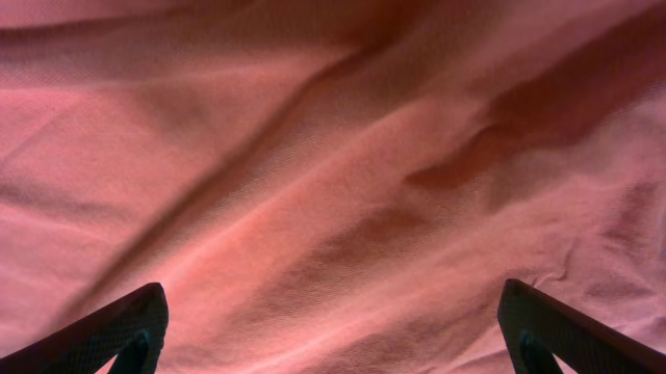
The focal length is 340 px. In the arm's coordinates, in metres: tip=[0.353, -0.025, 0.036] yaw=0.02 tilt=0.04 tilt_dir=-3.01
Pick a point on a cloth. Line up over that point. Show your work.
Cloth: at (325, 161)
Where the gripper would land: (335, 221)
Error right in the picture ≈ -0.004 m
Error up in the picture ≈ 0.026 m
Picture right, in the arm's axes = (cos(yaw), sin(yaw)) = (cos(0.02), sin(0.02)) = (1.000, 0.020)
Picture up, in the arm's axes = (-sin(yaw), cos(yaw)) = (-0.020, 1.000)
Move = error right × picture right + error up × picture up = -0.004 × (1.000, 0.020) + 0.026 × (-0.020, 1.000) = (-0.005, 0.026) m
New position = tip + move = (0.353, -0.025) + (-0.005, 0.026) = (0.348, 0.001) m
Distance to move = √((-0.005)² + 0.026²) = 0.026 m
Lined up before the move (within 0.02 m)? 0.026 ≥ 0.02, so no
